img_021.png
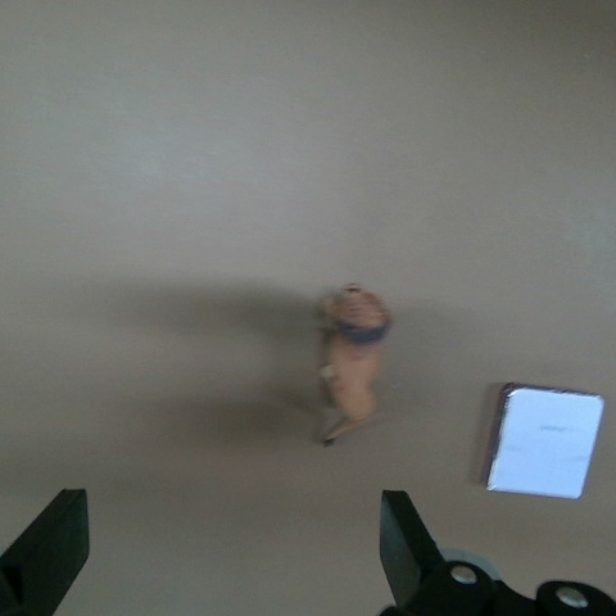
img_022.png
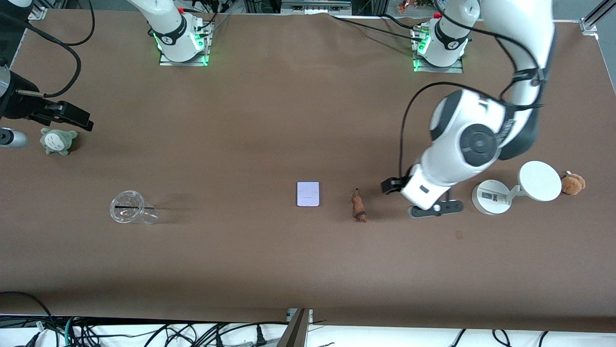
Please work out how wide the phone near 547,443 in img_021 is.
3.3 in
